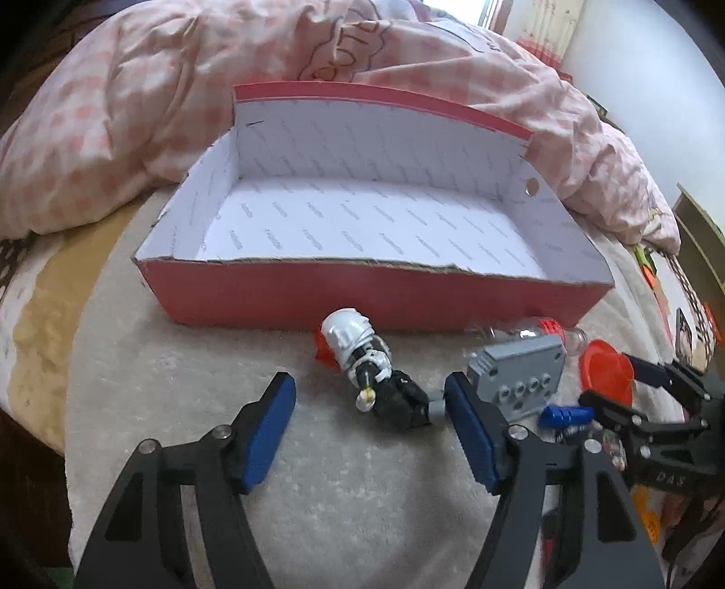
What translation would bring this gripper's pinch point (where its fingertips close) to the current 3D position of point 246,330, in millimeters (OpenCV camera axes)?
(-63, -21, 3)

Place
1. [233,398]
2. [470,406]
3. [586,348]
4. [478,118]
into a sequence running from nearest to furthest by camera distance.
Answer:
[470,406]
[233,398]
[586,348]
[478,118]

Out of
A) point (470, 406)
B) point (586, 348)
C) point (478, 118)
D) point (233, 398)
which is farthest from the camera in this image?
point (478, 118)

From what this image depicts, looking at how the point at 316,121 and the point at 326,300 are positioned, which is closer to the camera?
the point at 326,300

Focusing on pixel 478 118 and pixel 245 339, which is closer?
pixel 245 339

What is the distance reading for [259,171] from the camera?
0.222 metres

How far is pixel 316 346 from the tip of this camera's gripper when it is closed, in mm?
30

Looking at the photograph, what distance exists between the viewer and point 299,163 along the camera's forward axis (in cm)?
22.2

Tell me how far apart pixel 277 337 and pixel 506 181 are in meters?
0.263

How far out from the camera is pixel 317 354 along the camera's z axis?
0.129 meters

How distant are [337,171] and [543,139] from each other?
0.705ft

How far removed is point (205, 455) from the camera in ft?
0.198

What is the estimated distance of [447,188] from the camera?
0.837 ft

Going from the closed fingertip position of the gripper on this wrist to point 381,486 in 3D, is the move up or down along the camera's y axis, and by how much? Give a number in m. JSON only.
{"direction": "down", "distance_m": 0.044}

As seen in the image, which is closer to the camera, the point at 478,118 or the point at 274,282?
the point at 274,282

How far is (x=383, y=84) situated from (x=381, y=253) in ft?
0.539

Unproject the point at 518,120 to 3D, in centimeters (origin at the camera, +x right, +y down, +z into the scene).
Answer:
(14.4, -17.6, 19.5)

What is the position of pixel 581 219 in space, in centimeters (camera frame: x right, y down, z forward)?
(32.5, -12.9, 31.8)

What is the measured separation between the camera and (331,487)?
98 millimetres

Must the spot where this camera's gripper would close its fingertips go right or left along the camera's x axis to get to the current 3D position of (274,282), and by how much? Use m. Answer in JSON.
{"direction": "left", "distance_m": 0.038}

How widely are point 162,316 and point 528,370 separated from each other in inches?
7.76

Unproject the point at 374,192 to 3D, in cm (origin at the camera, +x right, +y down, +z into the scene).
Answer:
(0.5, -9.7, 22.8)

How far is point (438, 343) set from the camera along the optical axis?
5.92 inches

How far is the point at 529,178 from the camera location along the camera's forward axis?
21.7 cm

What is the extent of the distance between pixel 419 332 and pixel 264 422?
9.8 centimetres

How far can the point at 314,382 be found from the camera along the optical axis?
0.126m

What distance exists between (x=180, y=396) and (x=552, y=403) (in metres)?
0.207
